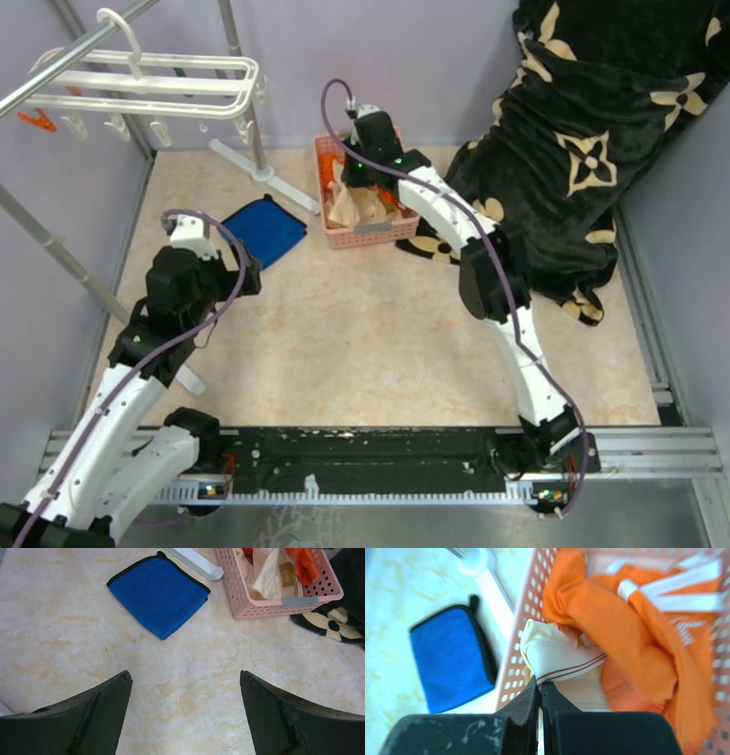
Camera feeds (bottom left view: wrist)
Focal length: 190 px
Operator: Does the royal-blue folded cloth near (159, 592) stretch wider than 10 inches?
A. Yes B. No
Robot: B. No
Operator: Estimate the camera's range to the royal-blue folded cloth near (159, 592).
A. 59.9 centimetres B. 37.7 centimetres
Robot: B. 37.7 centimetres
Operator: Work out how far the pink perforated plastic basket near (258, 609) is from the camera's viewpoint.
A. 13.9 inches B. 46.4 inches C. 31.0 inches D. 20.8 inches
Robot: A. 13.9 inches
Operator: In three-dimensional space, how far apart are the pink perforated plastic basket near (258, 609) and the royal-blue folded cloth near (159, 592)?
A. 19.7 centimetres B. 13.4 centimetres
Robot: A. 19.7 centimetres
